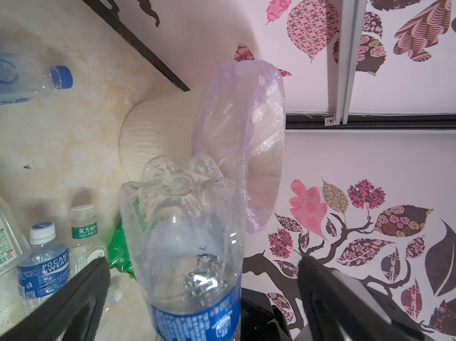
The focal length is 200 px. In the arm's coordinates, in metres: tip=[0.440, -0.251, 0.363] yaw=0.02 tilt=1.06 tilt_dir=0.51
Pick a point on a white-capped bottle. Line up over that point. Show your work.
White-capped bottle: at (87, 247)
Where the gripper would land: (200, 270)
Gap right in the image ≈ 0.109 m (measured in the arm's xy plane; from this camera angle, the point appears left of the landing spot)
Gap up in the image ≈ -0.109 m (measured in the arm's xy plane; from this camera angle, the point appears above the landing spot)
Image right, in the arm's axes = (cos(yaw), sin(yaw)) = (cos(0.02), sin(0.02)) = (1.000, 0.020)
Image up, in the arm's axes = (-sin(yaw), cos(yaw)) = (-0.020, 1.000)
Move = gap right · image right + gap up · image up = 0.109 · (1.000, 0.020) + (-0.109) · (-0.020, 1.000) = (0.111, -0.107) m
Target = tip + move = (0.440, -0.251) + (0.111, -0.107) = (0.551, -0.358) m
Distance to move = √(0.111² + (-0.107)²) = 0.154 m
Lined up before moving (within 0.02 m)? 0.154 ≥ 0.02, so no
